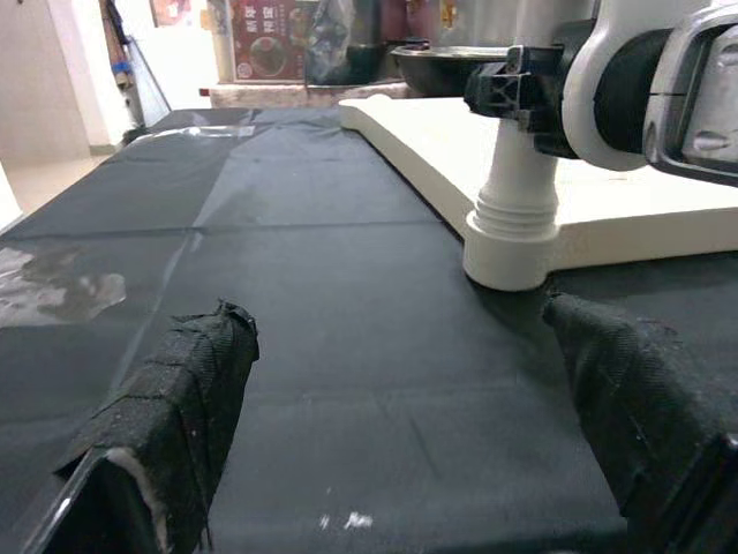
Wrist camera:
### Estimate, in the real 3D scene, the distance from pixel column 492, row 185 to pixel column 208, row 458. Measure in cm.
22.3

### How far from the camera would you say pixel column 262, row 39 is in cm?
113.4

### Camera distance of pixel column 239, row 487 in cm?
16.3

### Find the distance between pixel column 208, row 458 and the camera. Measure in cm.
7.7

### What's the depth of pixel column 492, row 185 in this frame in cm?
26.1

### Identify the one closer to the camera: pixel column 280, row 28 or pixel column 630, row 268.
pixel column 630, row 268

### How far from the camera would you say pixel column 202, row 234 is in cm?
35.4

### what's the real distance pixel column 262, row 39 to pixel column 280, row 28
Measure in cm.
5.3

